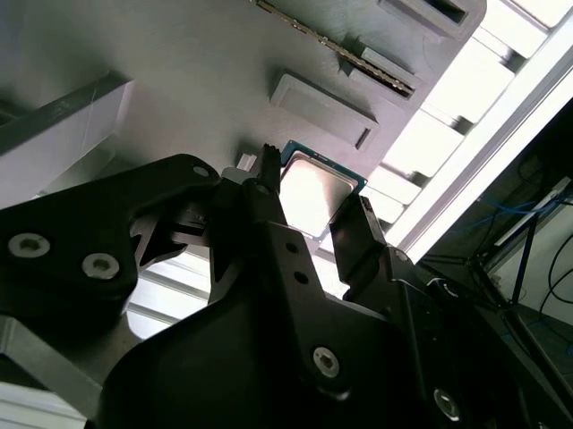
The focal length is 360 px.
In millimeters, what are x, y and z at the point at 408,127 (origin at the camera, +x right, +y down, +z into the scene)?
(72, -50, 206)

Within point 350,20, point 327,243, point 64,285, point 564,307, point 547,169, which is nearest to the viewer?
point 64,285

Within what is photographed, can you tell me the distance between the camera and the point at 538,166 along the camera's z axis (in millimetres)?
1129

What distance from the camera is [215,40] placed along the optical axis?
17.4cm

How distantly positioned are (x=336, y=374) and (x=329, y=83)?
0.156m

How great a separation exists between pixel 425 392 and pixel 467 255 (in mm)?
1418

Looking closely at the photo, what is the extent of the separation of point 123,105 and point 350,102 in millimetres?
122

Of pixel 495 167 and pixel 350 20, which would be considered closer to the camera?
pixel 350 20

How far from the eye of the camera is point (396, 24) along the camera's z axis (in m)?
0.170

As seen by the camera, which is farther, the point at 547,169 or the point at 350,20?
the point at 547,169

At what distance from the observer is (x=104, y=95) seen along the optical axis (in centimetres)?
16.1

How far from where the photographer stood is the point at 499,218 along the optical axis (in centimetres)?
124.1

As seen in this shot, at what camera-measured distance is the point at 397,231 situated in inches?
9.69

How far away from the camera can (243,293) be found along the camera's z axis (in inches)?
3.14

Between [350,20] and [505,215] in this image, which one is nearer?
[350,20]

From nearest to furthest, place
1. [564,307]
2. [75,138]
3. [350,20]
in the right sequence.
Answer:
1. [75,138]
2. [350,20]
3. [564,307]

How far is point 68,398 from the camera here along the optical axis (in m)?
0.061

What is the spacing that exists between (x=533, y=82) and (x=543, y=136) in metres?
1.029

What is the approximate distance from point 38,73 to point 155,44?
0.217ft

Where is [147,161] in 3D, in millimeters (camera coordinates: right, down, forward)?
(-82, -30, 209)

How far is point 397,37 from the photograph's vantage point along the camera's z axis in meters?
0.173

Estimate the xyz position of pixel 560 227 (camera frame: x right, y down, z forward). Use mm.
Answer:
(869, 47, 1109)
